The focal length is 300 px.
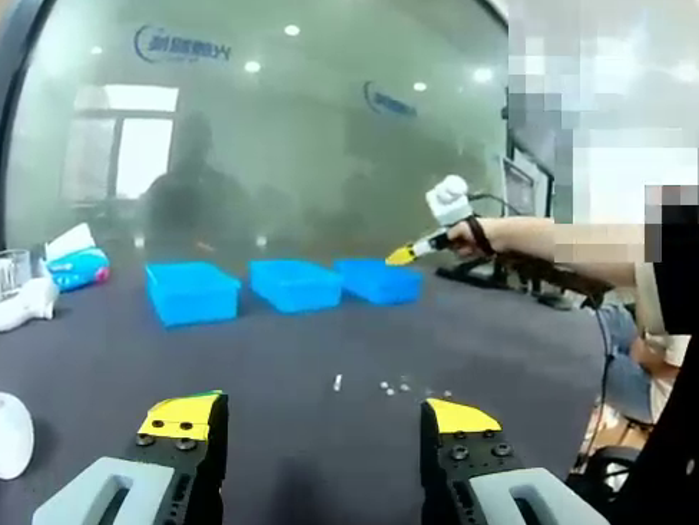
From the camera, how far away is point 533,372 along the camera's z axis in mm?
324

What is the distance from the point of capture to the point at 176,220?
579 mm

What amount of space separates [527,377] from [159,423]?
0.379m

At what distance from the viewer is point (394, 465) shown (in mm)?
176

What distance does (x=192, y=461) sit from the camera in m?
0.057

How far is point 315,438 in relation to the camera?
198mm

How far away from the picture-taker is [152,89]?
471mm

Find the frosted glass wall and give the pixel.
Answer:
[277,112]

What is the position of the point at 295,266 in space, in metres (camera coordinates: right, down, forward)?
(-0.108, 0.007, 0.606)

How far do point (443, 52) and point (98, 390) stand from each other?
136.6 centimetres

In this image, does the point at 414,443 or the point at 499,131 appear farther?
the point at 499,131

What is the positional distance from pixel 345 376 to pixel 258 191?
0.525 m

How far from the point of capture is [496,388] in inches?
11.28

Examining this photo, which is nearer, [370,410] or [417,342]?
[370,410]

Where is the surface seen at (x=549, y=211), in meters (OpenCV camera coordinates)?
(1.186, -0.308, 1.498)

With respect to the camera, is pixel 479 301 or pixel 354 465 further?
pixel 479 301

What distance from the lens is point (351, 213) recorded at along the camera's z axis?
860 mm

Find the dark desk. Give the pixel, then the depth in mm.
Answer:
(291,357), 320 mm

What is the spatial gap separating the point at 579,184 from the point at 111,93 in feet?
6.420
